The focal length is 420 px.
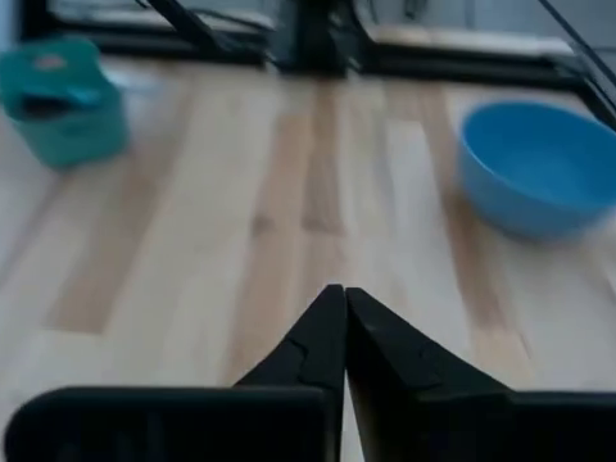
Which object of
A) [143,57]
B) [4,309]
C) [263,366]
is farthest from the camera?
[143,57]

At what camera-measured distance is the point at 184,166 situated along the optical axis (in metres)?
0.422

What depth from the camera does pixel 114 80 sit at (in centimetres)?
53.1

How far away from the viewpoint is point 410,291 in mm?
333

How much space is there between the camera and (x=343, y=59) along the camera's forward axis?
0.552 metres

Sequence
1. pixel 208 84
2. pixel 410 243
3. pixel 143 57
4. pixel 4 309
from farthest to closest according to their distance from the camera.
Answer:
pixel 143 57 > pixel 208 84 > pixel 410 243 > pixel 4 309

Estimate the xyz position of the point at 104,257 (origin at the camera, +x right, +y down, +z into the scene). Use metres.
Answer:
(-0.166, 0.021, 0.339)

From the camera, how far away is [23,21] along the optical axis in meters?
0.520

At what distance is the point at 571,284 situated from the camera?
0.348 m

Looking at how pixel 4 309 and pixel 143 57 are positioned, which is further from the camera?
pixel 143 57

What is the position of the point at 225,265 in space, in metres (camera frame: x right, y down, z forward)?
(-0.067, 0.028, 0.341)

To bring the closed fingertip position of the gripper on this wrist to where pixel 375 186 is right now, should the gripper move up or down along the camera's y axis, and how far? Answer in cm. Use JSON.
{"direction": "up", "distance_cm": 6.4}

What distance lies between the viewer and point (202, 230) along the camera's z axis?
365 millimetres

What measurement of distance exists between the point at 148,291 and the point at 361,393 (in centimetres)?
27.1

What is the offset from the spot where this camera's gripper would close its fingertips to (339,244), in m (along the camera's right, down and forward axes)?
(0.017, -0.008, 0.254)

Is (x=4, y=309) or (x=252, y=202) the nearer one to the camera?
(x=4, y=309)

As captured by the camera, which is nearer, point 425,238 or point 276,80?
point 425,238

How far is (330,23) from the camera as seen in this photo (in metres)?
0.529

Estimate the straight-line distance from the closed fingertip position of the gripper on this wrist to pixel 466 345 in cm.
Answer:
23.0

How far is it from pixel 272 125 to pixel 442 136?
196 millimetres

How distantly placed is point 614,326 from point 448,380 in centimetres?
34.4

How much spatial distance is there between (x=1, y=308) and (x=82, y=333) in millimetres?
66

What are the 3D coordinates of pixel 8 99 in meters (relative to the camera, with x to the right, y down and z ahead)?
(-0.302, -0.133, 0.418)

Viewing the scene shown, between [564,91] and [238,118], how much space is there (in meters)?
0.446

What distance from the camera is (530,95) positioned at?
560 millimetres

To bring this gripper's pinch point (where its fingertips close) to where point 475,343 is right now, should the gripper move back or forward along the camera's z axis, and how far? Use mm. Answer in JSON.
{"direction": "forward", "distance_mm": 196}

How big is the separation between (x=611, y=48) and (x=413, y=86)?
3.294 metres
